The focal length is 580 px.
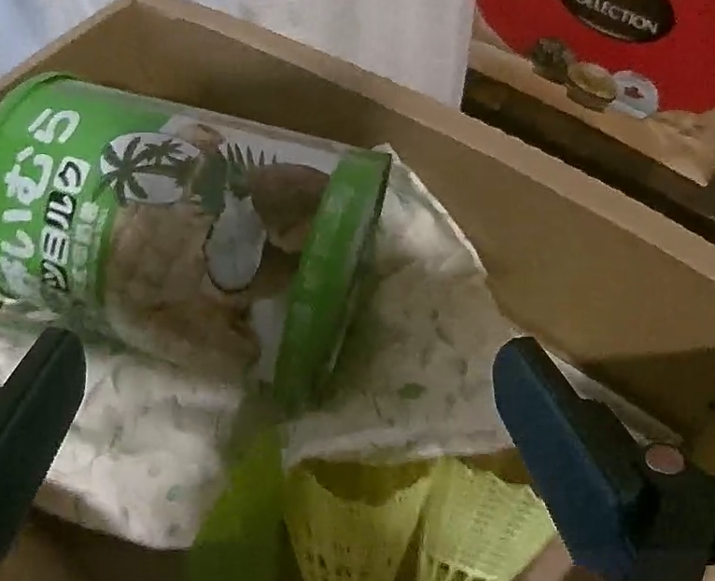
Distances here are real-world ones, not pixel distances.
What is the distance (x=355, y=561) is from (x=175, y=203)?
0.127 m

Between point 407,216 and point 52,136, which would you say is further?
point 407,216

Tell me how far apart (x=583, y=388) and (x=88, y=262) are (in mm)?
200

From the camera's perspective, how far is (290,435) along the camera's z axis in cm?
17.4

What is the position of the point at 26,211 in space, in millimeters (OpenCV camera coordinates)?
(-111, -23, 169)

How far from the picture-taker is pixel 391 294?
217 mm

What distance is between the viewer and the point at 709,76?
42.4 cm

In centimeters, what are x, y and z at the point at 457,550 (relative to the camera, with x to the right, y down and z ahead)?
(3.4, 8.7, 17.4)

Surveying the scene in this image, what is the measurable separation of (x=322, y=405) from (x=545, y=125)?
485 millimetres

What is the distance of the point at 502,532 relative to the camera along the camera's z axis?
16.9cm

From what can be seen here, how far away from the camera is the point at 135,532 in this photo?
191 millimetres

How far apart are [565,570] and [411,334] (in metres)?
0.121

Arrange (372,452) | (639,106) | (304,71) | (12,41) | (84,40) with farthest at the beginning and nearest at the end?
(639,106)
(12,41)
(84,40)
(304,71)
(372,452)

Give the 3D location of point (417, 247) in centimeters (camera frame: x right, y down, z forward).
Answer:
(2.4, -1.7, 22.6)

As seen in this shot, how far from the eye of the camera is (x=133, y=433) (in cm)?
19.5

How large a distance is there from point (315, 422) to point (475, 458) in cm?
5.2

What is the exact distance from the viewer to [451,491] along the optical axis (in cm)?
17.8

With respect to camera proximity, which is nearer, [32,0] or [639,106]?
[32,0]

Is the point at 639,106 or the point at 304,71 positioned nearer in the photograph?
the point at 304,71

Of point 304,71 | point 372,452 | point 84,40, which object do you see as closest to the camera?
point 372,452

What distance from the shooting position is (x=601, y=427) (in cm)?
8.5

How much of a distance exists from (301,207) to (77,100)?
0.097 metres

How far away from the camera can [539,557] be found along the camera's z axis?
0.676 ft
